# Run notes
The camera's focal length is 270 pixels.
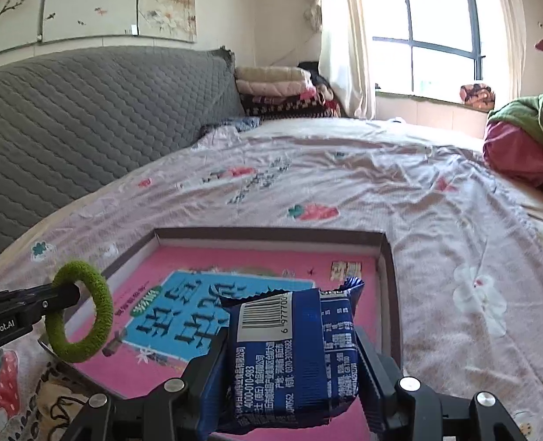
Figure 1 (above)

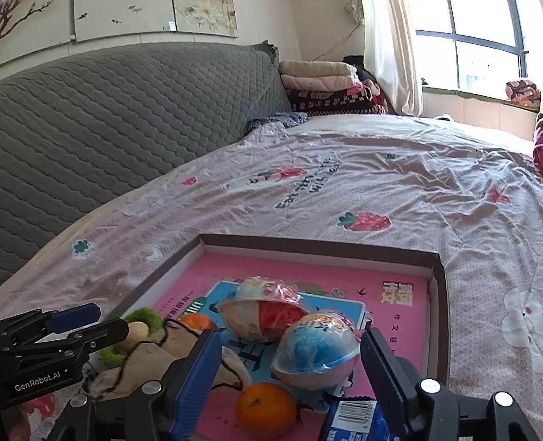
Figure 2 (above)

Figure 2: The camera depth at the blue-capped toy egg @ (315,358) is 13.4 cm.
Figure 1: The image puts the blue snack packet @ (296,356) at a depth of 8.2 cm.
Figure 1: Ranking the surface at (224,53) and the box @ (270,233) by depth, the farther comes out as the surface at (224,53).
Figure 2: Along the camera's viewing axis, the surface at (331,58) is 229.8 cm out.
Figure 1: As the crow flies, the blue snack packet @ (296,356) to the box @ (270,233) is 23.0 cm.
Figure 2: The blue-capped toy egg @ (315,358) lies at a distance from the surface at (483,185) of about 50.4 cm.
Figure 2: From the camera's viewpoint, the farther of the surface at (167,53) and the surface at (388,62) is the surface at (388,62).
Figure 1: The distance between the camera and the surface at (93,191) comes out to 76.7 cm.
